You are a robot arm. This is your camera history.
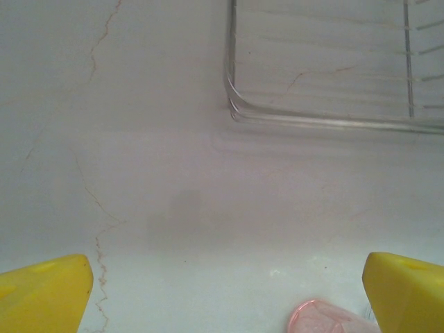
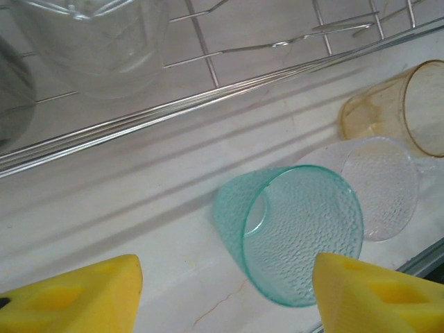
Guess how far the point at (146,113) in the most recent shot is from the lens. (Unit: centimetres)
21.3 centimetres
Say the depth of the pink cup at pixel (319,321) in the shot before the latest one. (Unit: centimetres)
26.6 centimetres
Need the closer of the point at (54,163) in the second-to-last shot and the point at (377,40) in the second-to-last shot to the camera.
The point at (54,163) in the second-to-last shot
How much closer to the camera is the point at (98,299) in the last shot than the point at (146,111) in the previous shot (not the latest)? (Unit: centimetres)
21.0 centimetres
